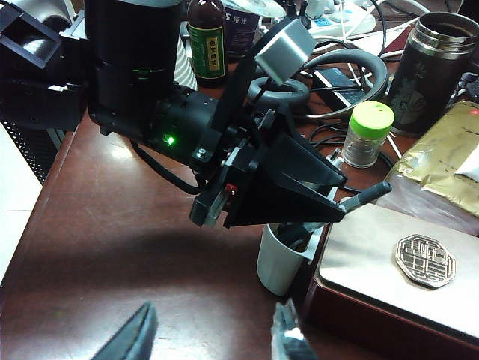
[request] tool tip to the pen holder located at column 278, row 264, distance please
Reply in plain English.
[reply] 21.5 centimetres away.
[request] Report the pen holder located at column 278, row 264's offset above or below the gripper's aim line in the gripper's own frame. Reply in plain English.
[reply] It's 14.2 centimetres down in the gripper's frame.
